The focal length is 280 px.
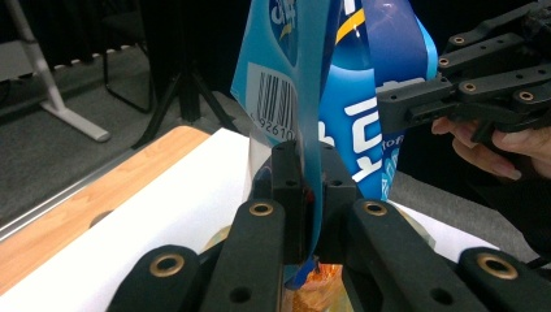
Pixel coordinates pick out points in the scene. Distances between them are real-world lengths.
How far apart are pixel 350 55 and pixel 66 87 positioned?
6.962 feet

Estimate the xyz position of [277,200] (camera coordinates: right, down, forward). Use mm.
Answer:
(1, 13, 80)

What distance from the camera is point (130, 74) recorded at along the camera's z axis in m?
1.949

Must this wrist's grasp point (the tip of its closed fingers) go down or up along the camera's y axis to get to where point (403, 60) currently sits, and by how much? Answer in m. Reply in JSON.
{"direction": "up", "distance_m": 0.059}

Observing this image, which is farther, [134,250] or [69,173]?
[69,173]

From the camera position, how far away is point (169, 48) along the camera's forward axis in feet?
4.410

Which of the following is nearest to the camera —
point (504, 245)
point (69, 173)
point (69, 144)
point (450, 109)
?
point (450, 109)

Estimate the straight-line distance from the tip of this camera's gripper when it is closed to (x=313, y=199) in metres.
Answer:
0.032

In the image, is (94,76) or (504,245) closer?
(504,245)

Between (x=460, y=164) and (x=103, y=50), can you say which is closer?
(x=460, y=164)

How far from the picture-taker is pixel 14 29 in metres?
1.295

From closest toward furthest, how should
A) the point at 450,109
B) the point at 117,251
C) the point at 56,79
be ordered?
the point at 450,109, the point at 117,251, the point at 56,79

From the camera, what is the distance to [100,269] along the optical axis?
32.8cm

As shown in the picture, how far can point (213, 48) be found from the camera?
149.6 centimetres

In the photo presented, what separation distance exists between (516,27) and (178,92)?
148.8cm

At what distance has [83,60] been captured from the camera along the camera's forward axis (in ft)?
6.639

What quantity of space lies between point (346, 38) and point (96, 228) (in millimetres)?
385

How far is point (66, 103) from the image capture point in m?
1.618

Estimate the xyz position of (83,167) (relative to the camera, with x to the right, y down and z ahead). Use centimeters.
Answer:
(-87.1, 4.9, 127.2)

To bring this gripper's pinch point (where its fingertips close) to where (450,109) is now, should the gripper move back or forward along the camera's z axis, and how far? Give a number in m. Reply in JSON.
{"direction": "forward", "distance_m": 0.030}

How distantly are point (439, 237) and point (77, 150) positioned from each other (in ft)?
4.992

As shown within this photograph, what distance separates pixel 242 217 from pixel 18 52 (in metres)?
1.785

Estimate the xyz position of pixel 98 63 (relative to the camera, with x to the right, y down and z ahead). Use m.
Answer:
(-1.288, -0.677, 2.030)

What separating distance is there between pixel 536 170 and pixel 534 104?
0.086 metres

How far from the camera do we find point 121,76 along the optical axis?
1.914 metres

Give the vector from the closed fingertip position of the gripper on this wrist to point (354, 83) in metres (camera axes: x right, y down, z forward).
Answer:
(0.029, -0.043, 0.026)

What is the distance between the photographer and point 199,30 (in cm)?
146.1
